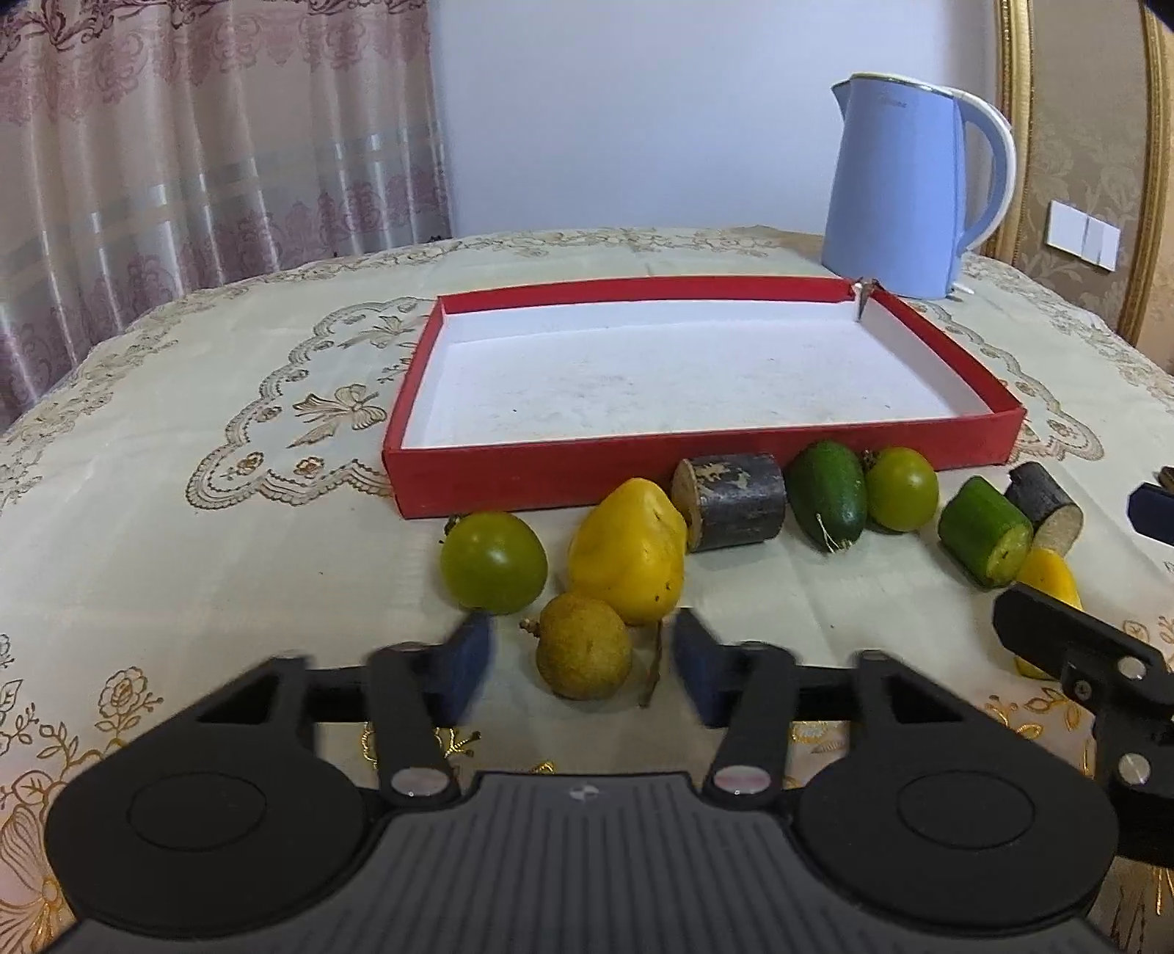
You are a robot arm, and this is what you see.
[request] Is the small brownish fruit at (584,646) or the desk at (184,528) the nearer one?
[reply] The small brownish fruit.
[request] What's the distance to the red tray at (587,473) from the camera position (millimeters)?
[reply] Around 209 mm.
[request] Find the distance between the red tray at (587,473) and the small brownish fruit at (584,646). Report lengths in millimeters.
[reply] Around 83 mm.
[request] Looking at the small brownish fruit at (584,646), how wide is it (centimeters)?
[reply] Around 2.6 cm.
